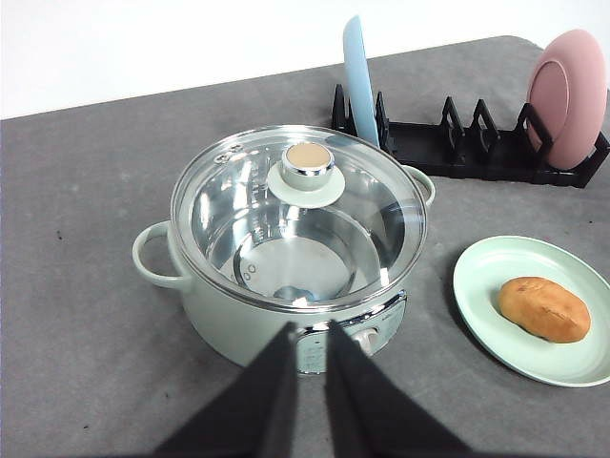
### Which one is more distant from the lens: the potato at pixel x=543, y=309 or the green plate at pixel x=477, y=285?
the green plate

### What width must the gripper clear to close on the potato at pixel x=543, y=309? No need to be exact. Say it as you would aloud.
sixty-four millimetres

